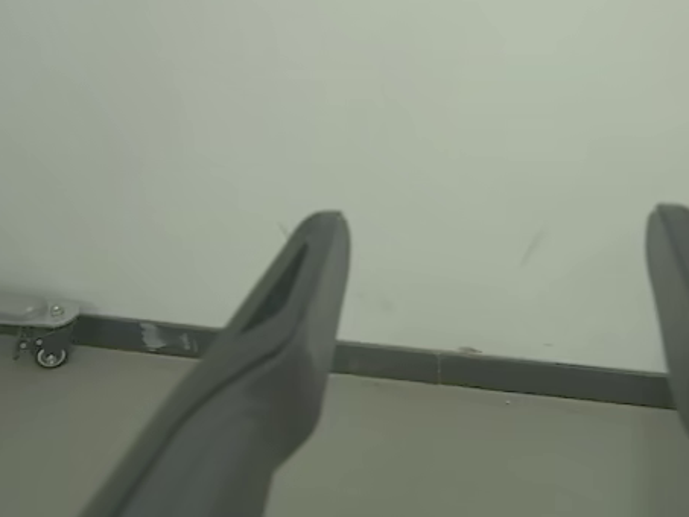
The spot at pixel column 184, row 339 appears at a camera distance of 99.3 cm.
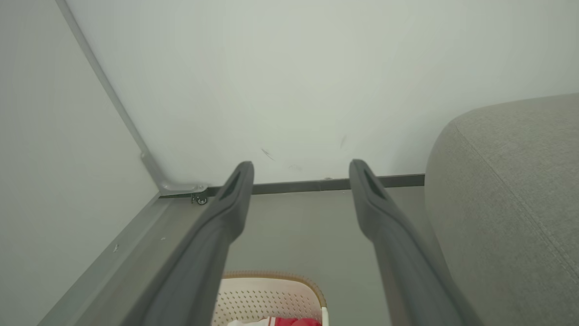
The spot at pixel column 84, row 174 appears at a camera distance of 73.8 cm.
